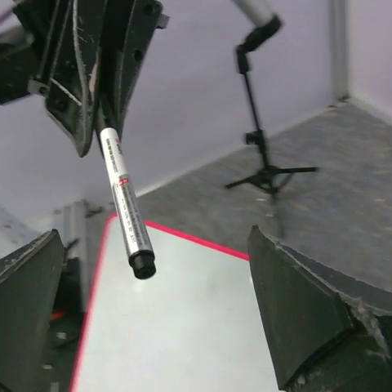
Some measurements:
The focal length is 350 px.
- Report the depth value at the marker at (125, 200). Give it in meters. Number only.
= 0.160
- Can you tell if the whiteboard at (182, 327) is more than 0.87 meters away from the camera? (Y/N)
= N
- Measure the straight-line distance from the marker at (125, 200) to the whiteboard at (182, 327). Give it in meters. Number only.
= 0.269
